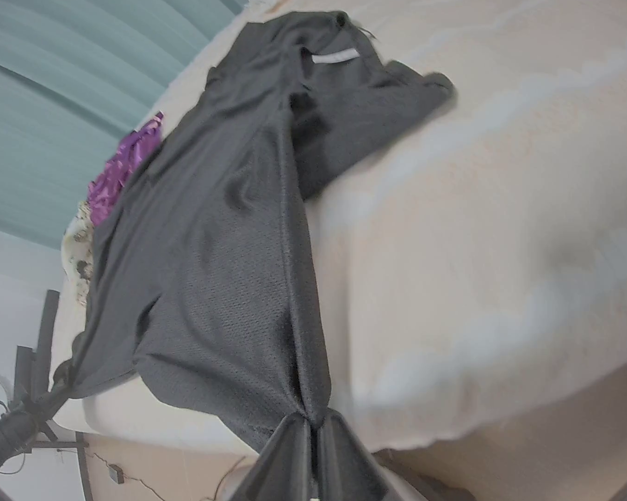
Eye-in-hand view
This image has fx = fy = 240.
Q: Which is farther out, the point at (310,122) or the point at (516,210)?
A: point at (310,122)
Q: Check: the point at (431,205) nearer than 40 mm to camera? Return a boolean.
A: false
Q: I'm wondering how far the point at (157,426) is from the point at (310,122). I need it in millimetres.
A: 265
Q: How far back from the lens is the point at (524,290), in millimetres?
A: 62
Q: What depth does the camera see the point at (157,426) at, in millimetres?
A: 147
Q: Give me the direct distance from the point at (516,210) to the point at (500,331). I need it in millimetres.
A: 42
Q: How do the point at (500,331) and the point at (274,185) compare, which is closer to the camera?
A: point at (500,331)
